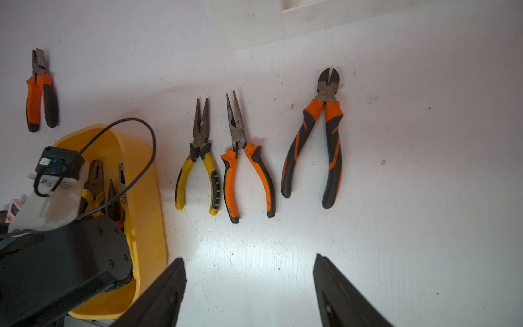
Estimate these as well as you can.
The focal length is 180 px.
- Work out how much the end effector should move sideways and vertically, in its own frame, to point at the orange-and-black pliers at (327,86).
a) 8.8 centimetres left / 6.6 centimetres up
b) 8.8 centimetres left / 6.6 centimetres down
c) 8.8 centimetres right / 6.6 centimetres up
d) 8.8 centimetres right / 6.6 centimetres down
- c) 8.8 centimetres right / 6.6 centimetres up
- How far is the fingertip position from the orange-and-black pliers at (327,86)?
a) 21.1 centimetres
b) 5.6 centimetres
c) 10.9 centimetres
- a) 21.1 centimetres
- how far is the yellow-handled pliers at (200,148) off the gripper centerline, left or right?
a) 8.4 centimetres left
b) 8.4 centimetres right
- a) 8.4 centimetres left
